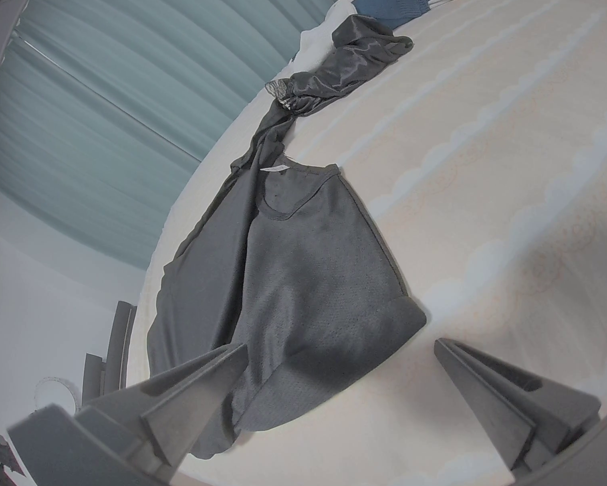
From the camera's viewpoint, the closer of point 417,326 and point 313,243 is point 417,326.
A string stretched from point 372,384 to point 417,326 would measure 3.9 cm.
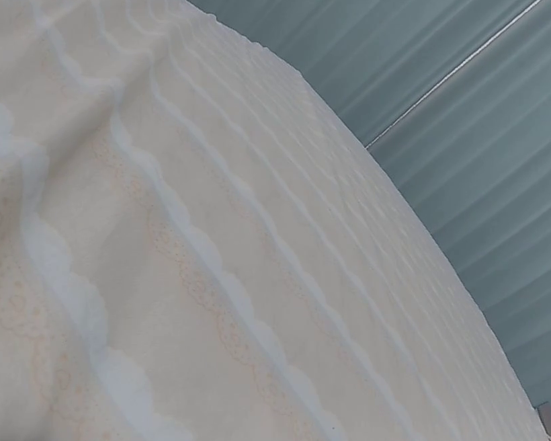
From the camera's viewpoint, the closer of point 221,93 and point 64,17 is point 64,17.
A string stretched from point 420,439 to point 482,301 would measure 127.3 cm.
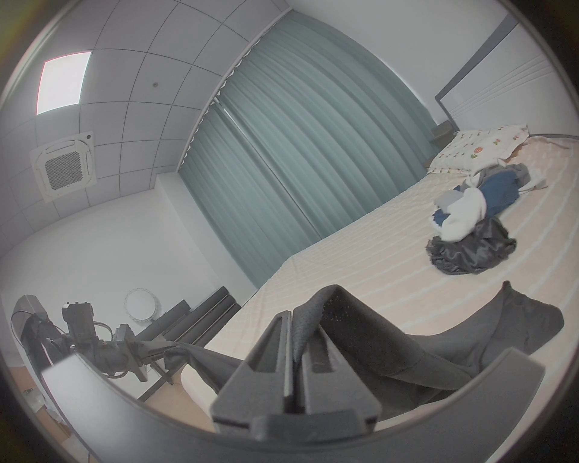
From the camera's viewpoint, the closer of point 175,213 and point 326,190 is point 326,190.
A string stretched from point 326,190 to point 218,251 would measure 204.1 cm.
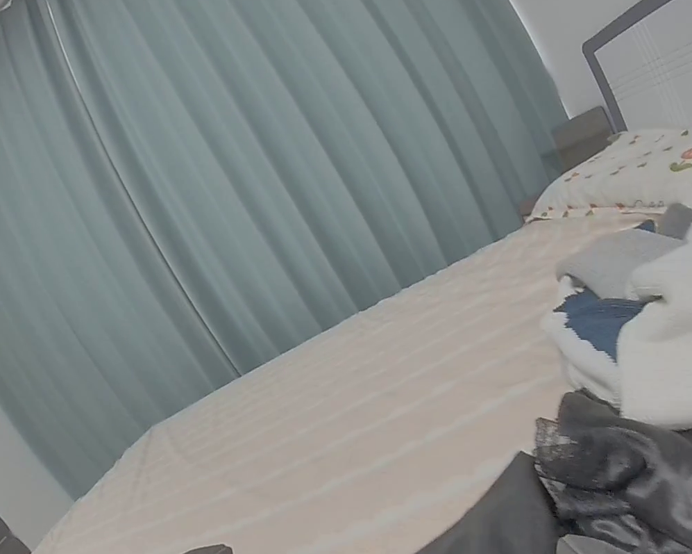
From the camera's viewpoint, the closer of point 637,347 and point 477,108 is point 637,347.
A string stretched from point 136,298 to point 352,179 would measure 105.3 cm.
